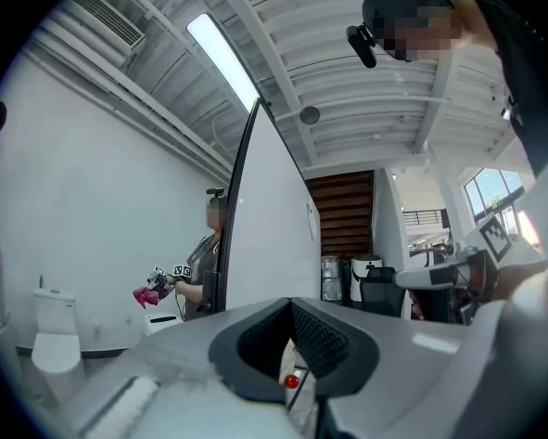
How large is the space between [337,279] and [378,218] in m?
1.498

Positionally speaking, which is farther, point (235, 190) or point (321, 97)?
point (321, 97)

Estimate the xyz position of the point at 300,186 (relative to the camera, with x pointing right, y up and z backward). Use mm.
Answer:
(161, 203, -823)

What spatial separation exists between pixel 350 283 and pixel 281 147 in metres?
2.687

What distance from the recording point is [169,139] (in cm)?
147.3

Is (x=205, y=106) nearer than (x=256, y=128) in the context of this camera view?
No

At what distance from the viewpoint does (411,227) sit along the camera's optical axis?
4.113 meters

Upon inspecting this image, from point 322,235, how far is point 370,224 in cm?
110.2

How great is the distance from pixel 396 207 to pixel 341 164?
39.52 inches

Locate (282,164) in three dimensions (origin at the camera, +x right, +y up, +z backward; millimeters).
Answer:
(34, 233, -572)

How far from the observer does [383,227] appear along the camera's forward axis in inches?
84.68

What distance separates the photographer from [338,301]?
220.6cm

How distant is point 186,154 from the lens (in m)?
1.695

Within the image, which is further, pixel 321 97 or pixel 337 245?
pixel 337 245

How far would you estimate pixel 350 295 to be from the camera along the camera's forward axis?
6.958ft

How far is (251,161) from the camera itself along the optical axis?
0.359 meters

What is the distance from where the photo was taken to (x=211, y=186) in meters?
2.299

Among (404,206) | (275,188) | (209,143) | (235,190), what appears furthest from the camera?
(404,206)

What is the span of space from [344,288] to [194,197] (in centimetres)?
312.3

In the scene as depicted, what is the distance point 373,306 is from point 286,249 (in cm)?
147.3

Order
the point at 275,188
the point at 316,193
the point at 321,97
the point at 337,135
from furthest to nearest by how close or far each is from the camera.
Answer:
the point at 316,193 > the point at 337,135 > the point at 321,97 > the point at 275,188

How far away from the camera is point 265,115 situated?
0.457 meters

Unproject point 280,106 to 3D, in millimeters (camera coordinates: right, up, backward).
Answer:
(58, 1331, -1393)
